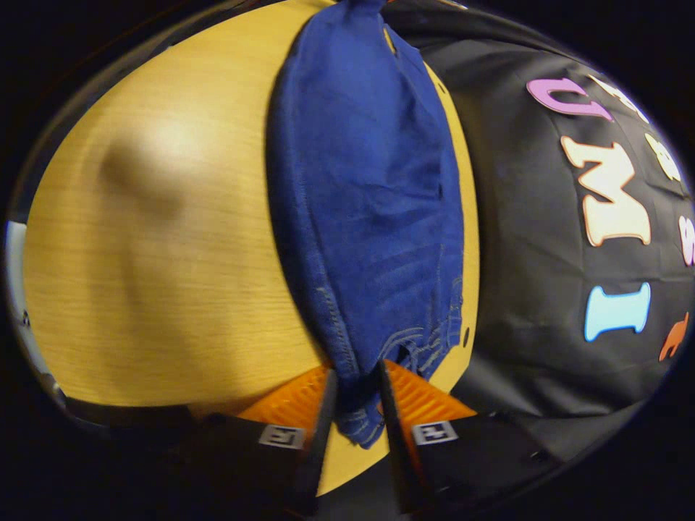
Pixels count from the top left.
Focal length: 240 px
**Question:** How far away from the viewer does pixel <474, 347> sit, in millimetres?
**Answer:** 572 millimeters

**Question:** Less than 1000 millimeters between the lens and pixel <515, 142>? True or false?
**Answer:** true

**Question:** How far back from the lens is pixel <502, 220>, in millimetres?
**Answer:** 550 millimeters

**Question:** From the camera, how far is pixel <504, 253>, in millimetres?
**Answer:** 537 millimeters

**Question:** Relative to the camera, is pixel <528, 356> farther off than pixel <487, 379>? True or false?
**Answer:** false

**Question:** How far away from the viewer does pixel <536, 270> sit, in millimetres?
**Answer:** 466 millimeters

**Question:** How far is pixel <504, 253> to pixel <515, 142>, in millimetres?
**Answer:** 421 millimeters

